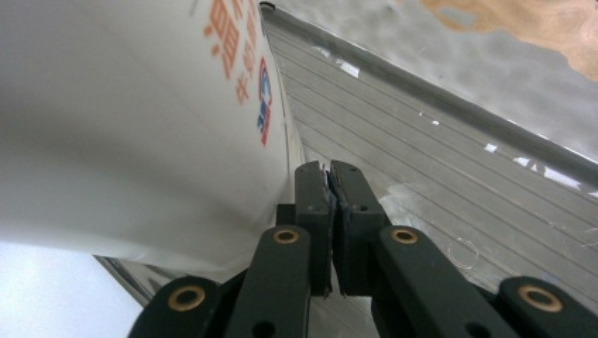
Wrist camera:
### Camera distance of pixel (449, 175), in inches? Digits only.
6.0

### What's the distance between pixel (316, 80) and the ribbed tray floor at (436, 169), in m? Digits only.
0.083

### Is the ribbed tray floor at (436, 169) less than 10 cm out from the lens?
no

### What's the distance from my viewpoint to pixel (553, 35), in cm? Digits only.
11.2

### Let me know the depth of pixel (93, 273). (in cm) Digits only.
15.7

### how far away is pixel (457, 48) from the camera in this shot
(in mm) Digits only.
143

